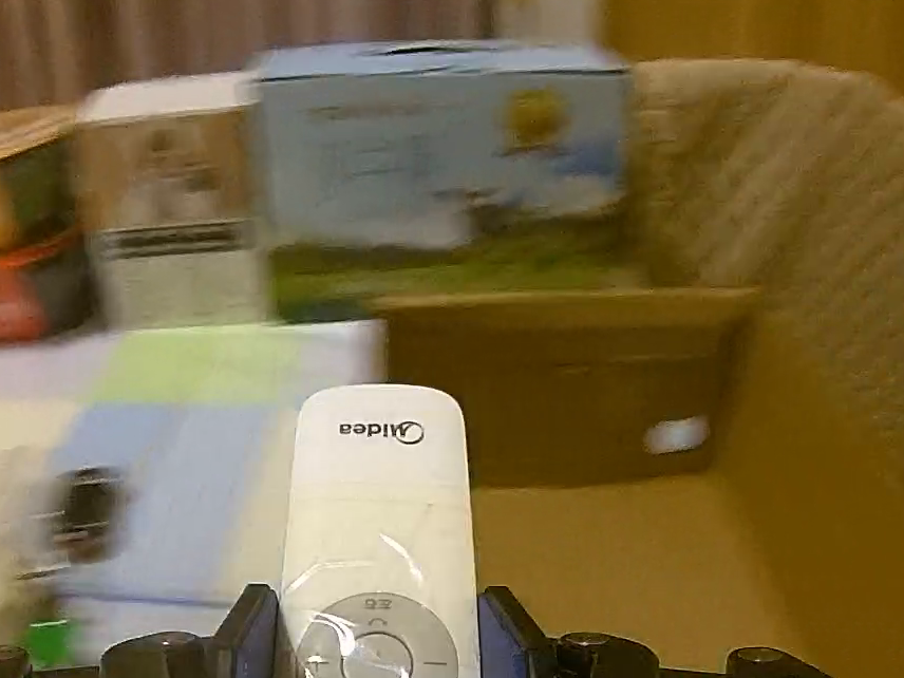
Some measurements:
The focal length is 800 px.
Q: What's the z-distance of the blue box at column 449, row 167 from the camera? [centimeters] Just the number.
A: 55.6
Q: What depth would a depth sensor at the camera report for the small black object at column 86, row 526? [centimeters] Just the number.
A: 42.7
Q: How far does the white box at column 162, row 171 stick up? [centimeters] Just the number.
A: 18.4
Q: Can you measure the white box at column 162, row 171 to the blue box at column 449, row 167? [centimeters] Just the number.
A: 21.2
